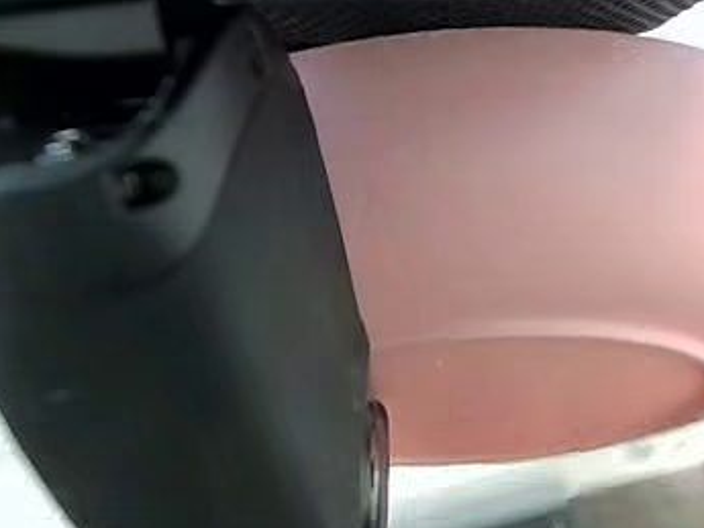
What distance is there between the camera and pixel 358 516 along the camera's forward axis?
81 mm

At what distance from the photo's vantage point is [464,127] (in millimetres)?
80

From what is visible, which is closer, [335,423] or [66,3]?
[66,3]

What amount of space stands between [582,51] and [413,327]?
0.148 ft

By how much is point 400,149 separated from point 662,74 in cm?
3.8

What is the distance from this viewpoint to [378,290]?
0.087m

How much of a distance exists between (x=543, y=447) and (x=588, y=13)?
11.7 cm

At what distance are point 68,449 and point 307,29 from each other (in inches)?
2.09

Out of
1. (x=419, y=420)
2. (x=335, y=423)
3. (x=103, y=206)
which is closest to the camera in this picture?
(x=103, y=206)

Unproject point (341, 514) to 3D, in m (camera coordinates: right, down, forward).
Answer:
(-0.001, 0.030, 0.078)

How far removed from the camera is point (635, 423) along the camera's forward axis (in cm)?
14.9

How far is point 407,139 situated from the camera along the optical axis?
8.1 cm

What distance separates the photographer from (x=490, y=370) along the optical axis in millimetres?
126

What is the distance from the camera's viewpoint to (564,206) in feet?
0.265

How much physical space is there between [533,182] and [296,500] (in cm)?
4.8

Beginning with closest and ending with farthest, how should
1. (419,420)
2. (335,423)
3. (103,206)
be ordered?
(103,206) → (335,423) → (419,420)

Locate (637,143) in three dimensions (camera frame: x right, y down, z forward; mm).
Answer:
(39, -16, 79)

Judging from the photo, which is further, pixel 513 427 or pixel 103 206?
pixel 513 427

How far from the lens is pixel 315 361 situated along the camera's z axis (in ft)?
0.229

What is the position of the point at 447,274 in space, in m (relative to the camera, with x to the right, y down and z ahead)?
(0.013, 0.002, 0.085)

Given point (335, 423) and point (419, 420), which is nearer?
point (335, 423)

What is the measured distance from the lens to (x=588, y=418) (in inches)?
5.75

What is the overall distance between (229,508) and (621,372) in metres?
0.089
